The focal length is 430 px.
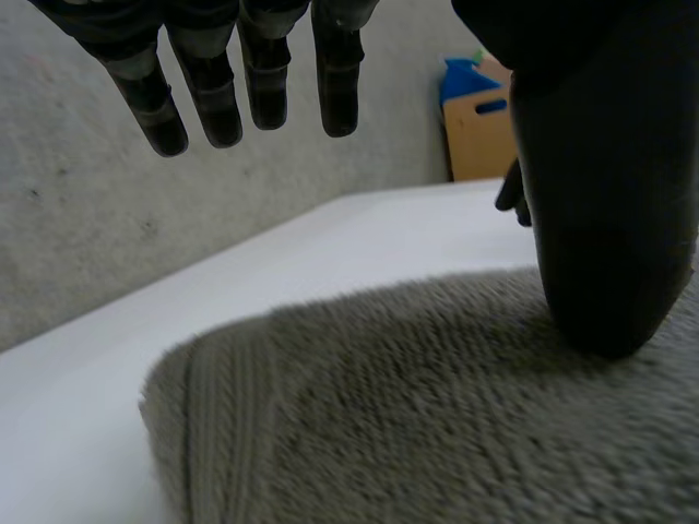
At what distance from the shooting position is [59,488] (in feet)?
0.742

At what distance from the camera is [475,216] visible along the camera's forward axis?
1.873 ft

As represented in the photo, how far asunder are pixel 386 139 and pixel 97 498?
0.996 m

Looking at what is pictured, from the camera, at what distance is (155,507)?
0.651 ft

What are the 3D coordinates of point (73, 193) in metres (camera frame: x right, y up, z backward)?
(-0.332, 0.086, -0.510)

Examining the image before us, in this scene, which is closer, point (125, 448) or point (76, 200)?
point (125, 448)

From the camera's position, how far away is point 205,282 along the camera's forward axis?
536mm

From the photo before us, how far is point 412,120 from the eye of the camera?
1.188m

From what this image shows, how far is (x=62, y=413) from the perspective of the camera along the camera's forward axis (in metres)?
0.301

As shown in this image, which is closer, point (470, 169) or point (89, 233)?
point (89, 233)

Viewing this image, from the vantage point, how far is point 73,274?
20.11 inches

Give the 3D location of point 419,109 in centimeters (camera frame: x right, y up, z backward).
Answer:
(19.9, 44.9, -123.0)

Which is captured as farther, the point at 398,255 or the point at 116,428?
the point at 398,255

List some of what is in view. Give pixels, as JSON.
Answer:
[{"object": "towel", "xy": [415, 415]}]

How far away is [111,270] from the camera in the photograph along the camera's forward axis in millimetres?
546

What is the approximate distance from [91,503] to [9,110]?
1.474ft

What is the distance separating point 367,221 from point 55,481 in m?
0.515

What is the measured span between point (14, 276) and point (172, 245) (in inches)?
7.52
